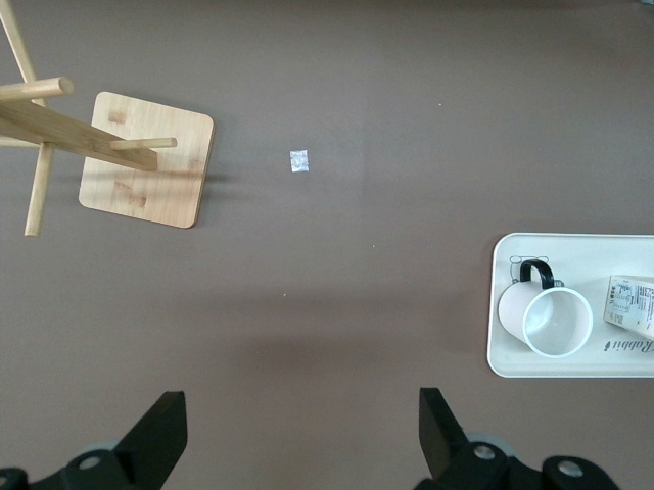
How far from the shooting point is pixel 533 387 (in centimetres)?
60.7

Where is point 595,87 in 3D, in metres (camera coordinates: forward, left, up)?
(0.576, -0.389, 0.239)

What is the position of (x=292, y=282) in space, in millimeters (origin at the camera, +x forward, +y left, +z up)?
(576, 54, -48)

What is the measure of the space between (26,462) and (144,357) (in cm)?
23.4

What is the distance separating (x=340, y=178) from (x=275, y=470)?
449mm

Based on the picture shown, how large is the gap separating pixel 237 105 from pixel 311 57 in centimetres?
12.3

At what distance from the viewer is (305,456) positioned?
597 mm

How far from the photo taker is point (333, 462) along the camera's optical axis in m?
0.600

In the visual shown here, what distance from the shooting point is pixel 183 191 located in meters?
0.552

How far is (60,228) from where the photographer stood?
55.5 centimetres

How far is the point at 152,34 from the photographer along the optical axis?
54.1 centimetres

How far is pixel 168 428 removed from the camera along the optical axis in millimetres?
134

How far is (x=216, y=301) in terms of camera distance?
22.57 inches

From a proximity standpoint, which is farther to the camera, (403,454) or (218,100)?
(403,454)

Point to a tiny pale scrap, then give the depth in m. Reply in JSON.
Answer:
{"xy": [297, 160], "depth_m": 0.564}

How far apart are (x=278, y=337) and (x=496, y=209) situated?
0.372m

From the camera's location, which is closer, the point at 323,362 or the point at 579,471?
the point at 579,471

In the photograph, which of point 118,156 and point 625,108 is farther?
point 625,108
